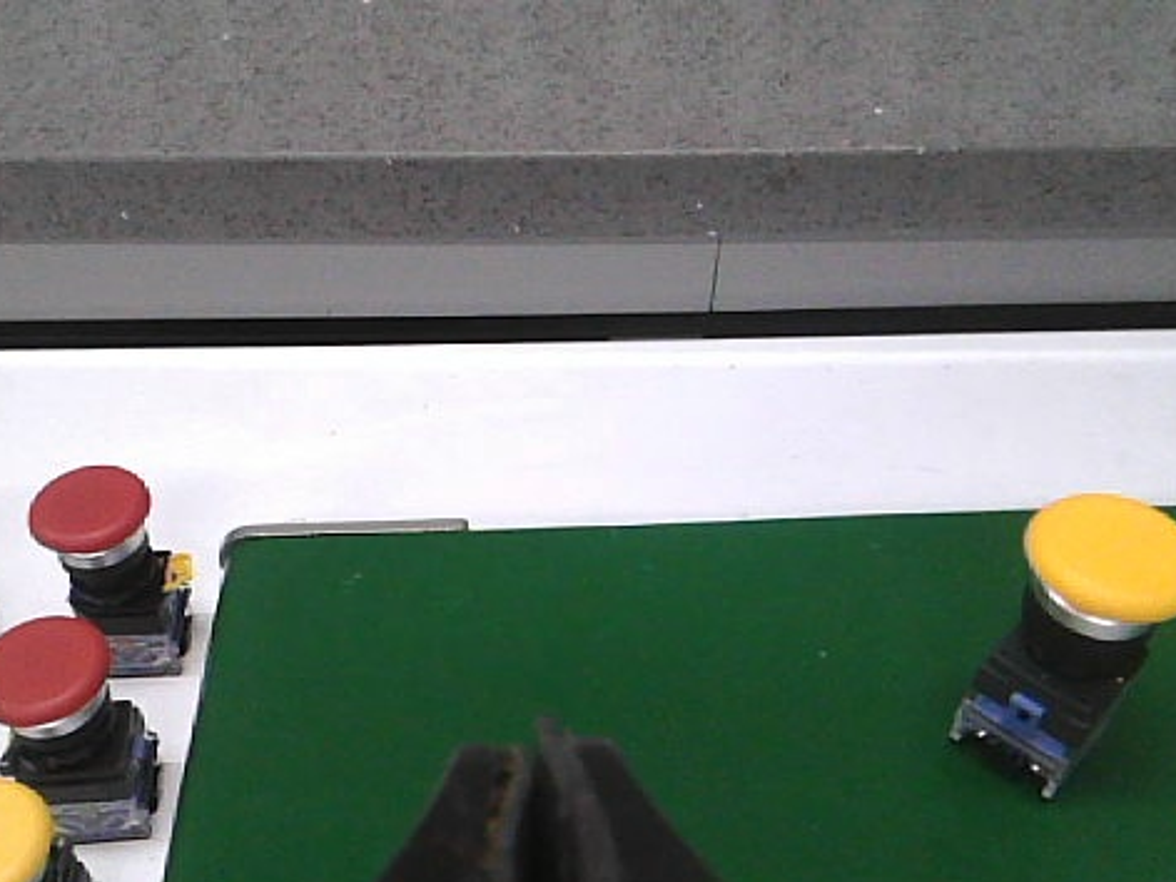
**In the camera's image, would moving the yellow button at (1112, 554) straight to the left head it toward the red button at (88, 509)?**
yes

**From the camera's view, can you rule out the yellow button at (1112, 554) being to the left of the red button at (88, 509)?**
yes

